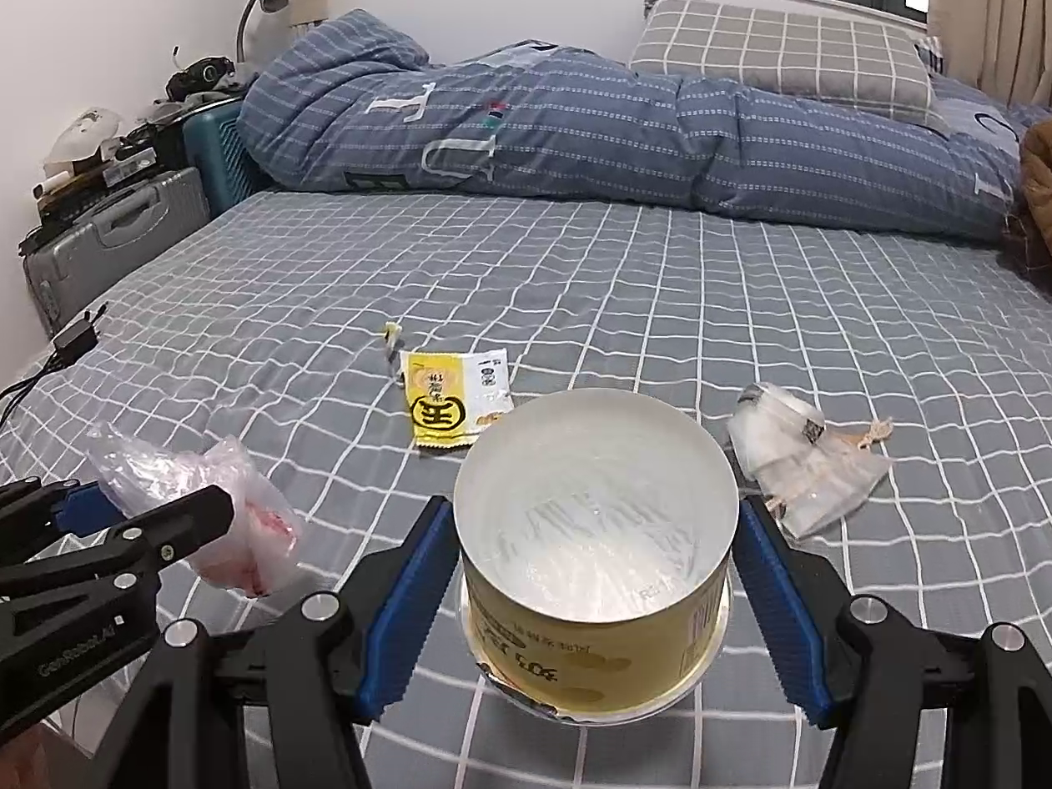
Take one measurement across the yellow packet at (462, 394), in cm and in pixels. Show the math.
Actual size ≈ 7.7 cm
Edge pixels: (407, 402), (508, 389)
Size in pixels = sqrt((508 - 407)^2 + (402 - 389)^2) = 102 px
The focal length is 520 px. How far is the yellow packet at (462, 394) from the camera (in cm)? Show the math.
Distance from the camera = focal length * actual size / size in pixels = 520 * 7.7 / 102 = 39.3 cm
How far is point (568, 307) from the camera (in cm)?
51.4
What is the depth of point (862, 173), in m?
0.700
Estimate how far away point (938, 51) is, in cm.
87.3
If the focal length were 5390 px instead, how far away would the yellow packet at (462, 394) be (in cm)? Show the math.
Distance from the camera = focal length * actual size / size in pixels = 5390 * 7.7 / 102 = 406.9 cm
